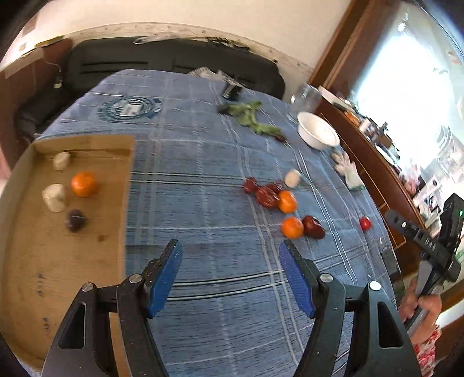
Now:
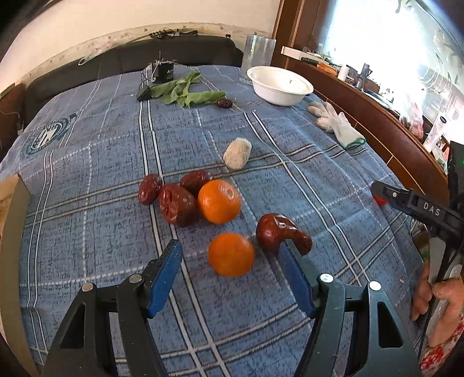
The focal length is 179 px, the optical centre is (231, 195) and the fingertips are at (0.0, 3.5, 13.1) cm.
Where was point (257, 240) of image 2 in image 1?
[303, 226]
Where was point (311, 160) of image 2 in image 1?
[328, 192]
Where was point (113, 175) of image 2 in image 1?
[220, 168]
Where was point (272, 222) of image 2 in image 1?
[311, 220]
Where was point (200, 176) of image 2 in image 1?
[276, 186]
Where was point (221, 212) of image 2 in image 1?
[290, 208]
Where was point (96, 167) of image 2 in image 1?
[205, 158]
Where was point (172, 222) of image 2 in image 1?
[267, 206]
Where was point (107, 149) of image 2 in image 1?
[213, 148]
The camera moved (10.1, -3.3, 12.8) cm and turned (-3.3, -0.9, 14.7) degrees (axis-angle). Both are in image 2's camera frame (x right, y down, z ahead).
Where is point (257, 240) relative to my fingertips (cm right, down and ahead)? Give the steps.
Same point in image 1: (303, 226)
Lens distortion: too large to triangulate
Depth ≈ 13.6 cm
Right of the camera = (x - centre x) · depth / focal length = (257 - 231) · 13.6 / 179 = 2.0 cm
Down from the camera = (y - centre y) · depth / focal length = (240 - 195) · 13.6 / 179 = 3.4 cm
From the fingertips = (right, down, depth) - fingertips = (2.0, 3.4, 13.6) - (0.0, 3.5, 13.1) = (2.0, -0.1, 0.5) cm
If I closed now, would that point be between the fingertips? maybe
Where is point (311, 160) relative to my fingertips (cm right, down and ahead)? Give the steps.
Same point in image 1: (328, 192)
Lens distortion: too large to triangulate
Depth ≈ 22.4 cm
Right of the camera ≈ 11.0 cm
Down from the camera ≈ -4.8 cm
From the fingertips = (right, down, depth) - fingertips = (11.0, -4.8, 22.4) - (0.0, 3.5, 13.1) = (11.0, -8.3, 9.3) cm
If I closed now, would that point be between the fingertips? no
